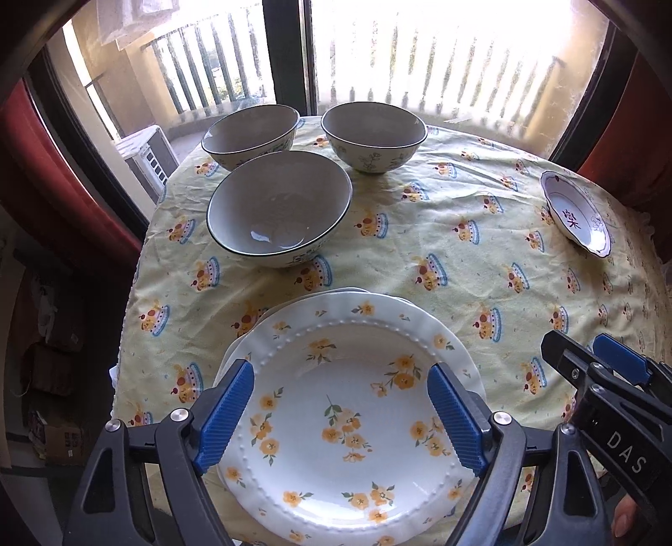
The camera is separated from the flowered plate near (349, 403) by 18.9 cm.
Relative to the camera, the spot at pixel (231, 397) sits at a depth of 8.9 cm.
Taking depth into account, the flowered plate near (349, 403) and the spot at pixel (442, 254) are 17.6 cm apart.
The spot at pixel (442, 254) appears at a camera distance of 25.7 cm.
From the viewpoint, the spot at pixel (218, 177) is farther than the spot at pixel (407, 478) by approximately 15.8 cm.
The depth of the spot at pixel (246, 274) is 24.9 cm.
